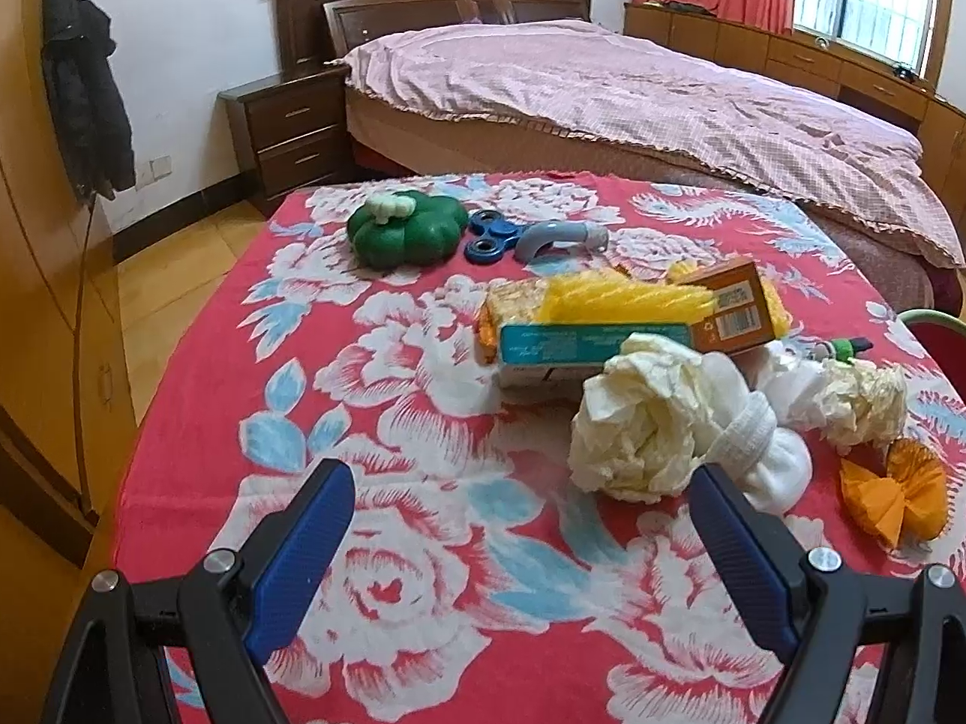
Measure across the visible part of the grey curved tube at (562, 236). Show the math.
Physical span ≈ 7.0 cm
Opposite edges: (517, 244), (607, 230)
Apparent span = √((607 − 517)² + (244 − 230)²) = 91 px
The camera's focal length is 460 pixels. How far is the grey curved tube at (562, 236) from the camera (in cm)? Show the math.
Depth = focal length × physical span ÷ apparent span = 460 × 7.0 ÷ 91 = 35.4 cm
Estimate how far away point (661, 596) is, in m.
0.159
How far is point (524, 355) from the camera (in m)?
0.197
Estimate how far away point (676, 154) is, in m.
0.836
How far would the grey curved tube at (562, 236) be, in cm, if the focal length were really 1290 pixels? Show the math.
Depth = focal length × physical span ÷ apparent span = 1290 × 7.0 ÷ 91 = 99.2 cm
